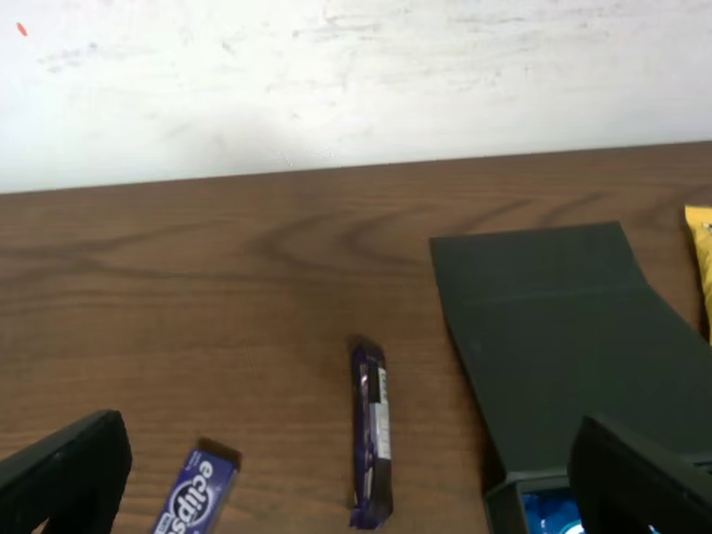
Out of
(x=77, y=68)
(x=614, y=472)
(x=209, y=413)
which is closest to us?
(x=614, y=472)

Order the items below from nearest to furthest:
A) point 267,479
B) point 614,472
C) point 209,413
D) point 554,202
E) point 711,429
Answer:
point 614,472
point 711,429
point 267,479
point 209,413
point 554,202

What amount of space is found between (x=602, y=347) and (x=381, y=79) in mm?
328

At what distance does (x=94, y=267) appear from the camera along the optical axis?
48.5cm

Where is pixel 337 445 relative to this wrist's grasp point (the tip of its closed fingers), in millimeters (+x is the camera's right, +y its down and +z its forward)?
(-12, 112, 298)

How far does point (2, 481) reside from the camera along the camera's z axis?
64mm

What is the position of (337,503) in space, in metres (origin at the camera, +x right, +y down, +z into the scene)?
(-0.015, 0.183, 0.371)

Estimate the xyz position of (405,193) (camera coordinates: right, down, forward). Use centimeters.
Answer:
(5.4, -8.0, 53.0)

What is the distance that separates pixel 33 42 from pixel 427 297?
1.418ft

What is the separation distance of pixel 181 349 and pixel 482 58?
408 mm

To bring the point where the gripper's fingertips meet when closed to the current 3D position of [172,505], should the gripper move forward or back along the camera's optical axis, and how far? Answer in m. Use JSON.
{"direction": "forward", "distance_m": 0.254}

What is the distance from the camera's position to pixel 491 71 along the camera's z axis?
50.0 centimetres

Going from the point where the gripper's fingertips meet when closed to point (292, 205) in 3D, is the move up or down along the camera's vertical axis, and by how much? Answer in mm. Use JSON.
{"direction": "up", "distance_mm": 101}

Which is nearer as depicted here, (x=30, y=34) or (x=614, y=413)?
(x=614, y=413)

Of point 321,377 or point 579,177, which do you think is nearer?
point 321,377

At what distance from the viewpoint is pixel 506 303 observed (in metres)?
0.455

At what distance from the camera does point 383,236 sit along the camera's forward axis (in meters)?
0.501

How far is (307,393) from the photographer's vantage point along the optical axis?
16.35 inches

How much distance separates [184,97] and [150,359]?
264 mm

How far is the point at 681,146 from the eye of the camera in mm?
563

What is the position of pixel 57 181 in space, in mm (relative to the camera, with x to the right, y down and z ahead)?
(-352, -100, 556)

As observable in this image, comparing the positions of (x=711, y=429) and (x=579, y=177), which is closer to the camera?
(x=711, y=429)

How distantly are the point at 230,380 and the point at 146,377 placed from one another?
76 millimetres

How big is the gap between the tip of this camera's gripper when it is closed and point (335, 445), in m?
0.319

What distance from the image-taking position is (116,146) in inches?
20.67

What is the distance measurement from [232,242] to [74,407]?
0.207 m

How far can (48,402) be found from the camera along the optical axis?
41.2 cm
